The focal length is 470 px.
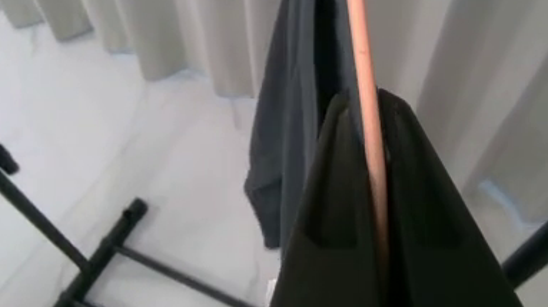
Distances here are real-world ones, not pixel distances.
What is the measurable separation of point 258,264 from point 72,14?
1.02 m

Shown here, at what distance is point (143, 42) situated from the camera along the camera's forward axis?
1384 mm

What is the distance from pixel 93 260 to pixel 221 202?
331 millimetres

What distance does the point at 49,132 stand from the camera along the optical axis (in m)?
1.42

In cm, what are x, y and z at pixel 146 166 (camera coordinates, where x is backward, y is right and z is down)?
(-135.6, -35.3, 3.3)

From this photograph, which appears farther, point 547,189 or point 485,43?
point 547,189

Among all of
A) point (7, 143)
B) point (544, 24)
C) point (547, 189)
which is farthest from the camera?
point (7, 143)

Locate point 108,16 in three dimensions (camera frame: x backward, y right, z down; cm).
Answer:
(-143.7, -50.1, -42.0)

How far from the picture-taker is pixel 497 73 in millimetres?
890

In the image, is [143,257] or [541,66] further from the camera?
[143,257]

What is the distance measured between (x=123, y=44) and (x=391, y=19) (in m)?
0.95

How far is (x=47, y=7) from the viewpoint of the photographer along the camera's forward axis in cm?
150.7

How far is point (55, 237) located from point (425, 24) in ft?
2.86

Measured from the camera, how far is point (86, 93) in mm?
1499

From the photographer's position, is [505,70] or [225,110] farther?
[225,110]

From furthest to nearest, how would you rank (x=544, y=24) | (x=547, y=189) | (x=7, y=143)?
(x=7, y=143) > (x=547, y=189) > (x=544, y=24)

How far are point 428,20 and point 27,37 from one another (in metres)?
1.37

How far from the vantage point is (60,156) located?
4.517ft

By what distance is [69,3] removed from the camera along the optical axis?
151.0 cm

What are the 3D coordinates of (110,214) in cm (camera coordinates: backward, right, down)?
(-127.5, -42.0, 15.8)

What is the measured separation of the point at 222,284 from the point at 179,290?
3.97 inches

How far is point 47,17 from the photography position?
5.022 feet

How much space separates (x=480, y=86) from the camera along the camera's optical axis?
94.8 cm
